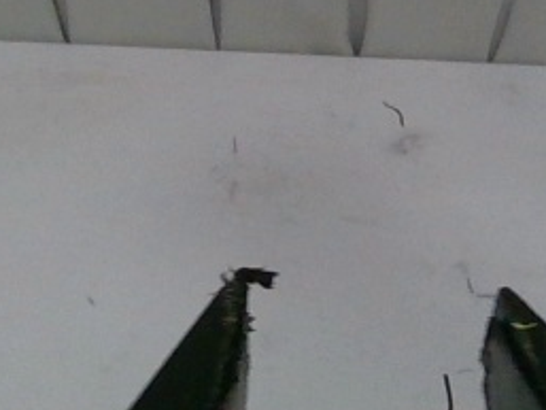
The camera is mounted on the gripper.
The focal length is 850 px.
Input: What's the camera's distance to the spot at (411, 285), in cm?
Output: 48.3 centimeters.
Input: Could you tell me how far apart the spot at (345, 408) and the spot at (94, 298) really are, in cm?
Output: 14.9 centimeters.
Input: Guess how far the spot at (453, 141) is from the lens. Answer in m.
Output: 0.601 meters.
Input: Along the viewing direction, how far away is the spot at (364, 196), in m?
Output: 0.546 meters.
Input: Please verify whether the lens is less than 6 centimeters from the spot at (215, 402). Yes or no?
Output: No.
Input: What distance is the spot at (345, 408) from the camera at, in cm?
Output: 41.2 centimeters.
